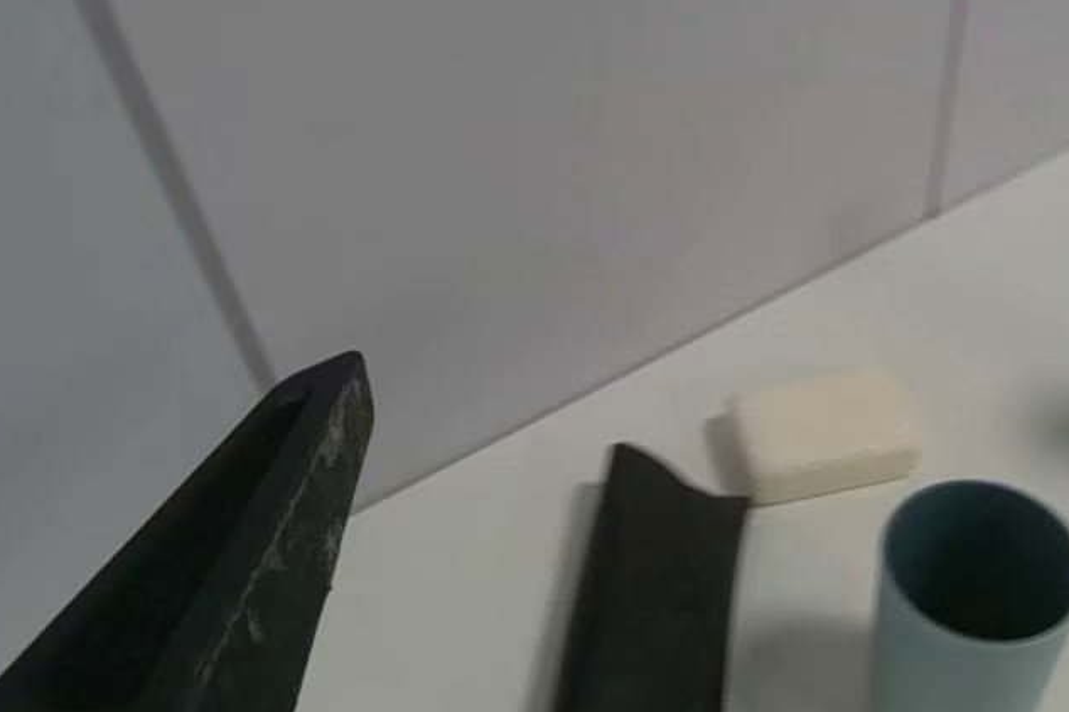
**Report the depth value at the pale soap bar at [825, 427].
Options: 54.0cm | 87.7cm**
54.0cm

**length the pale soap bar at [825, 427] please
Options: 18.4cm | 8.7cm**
8.7cm

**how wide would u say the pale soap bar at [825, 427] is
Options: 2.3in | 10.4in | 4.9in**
2.3in

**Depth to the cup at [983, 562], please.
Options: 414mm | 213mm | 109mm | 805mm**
414mm

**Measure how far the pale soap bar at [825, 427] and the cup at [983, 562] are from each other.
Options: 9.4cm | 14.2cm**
14.2cm

